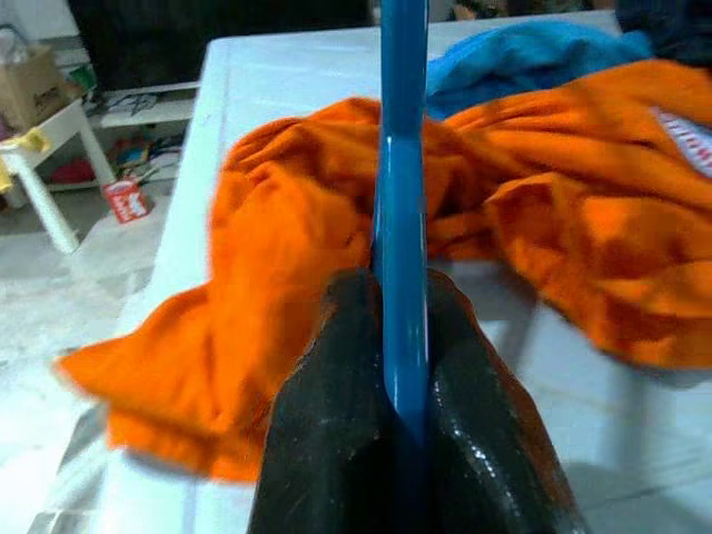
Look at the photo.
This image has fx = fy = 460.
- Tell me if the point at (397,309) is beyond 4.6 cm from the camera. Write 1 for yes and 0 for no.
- 1
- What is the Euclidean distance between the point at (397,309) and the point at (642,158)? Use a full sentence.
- The Euclidean distance from the point at (397,309) to the point at (642,158) measures 18.2 cm.
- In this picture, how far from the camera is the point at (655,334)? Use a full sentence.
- The point at (655,334) is at a depth of 16.5 cm.
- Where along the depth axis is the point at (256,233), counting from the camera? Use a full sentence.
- Measured from the camera, the point at (256,233) is 16.0 cm away.
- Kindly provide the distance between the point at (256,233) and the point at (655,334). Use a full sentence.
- The distance of the point at (256,233) from the point at (655,334) is about 14.8 cm.
